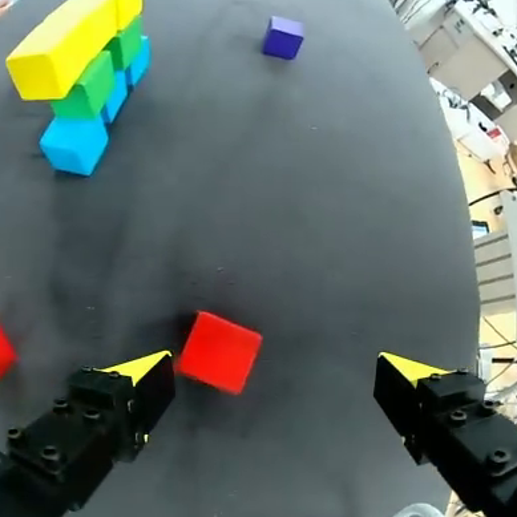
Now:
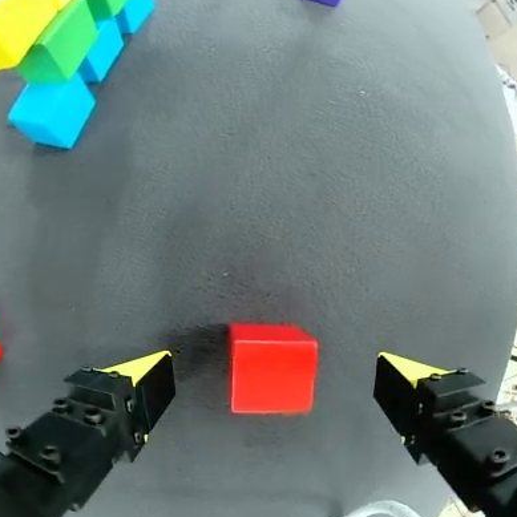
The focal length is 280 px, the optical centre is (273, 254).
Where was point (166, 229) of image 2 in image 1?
[169, 243]
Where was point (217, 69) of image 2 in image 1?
[202, 115]
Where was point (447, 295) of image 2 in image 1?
[411, 288]
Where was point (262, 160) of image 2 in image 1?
[243, 187]
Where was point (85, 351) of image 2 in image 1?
[92, 355]
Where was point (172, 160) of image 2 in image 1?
[170, 188]
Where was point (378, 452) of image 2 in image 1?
[375, 437]
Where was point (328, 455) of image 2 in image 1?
[329, 442]
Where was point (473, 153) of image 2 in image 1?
[420, 169]
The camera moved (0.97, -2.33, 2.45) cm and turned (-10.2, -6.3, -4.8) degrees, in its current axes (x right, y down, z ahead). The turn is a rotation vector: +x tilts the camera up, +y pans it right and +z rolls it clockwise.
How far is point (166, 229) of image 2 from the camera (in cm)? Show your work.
Same point in image 1: (169, 243)
Lens distortion: too large to triangulate
Depth by eye ≈ 11.7 cm
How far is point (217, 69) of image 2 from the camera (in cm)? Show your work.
Same point in image 1: (202, 115)
Lens distortion: too large to triangulate
Depth by eye ≈ 12.5 cm
